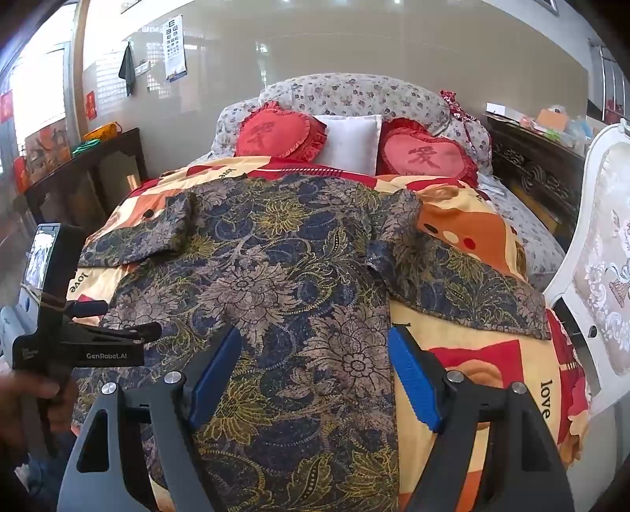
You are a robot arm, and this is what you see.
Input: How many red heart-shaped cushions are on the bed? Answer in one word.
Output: Two
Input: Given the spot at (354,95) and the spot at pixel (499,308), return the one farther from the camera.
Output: The spot at (354,95) is the farther one.
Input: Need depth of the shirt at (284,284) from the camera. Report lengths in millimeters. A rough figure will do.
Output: The camera is 336 mm from the shirt at (284,284).
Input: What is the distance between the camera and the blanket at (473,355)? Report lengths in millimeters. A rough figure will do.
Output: Estimated at 262 mm.
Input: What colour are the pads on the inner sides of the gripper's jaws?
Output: The pads are blue.
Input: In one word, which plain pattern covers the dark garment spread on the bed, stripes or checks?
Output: Floral
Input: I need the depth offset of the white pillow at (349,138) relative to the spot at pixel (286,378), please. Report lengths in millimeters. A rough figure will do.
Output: The white pillow at (349,138) is 624 mm farther back.
